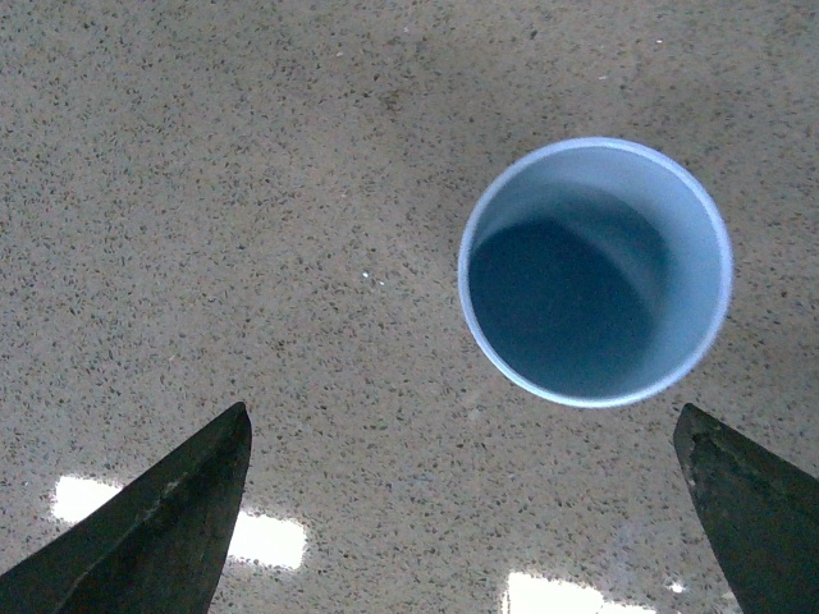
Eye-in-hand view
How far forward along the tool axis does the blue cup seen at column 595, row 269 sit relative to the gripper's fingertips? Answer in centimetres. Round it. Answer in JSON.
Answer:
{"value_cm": 14}
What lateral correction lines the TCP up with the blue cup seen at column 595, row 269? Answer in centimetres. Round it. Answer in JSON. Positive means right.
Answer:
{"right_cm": 8}
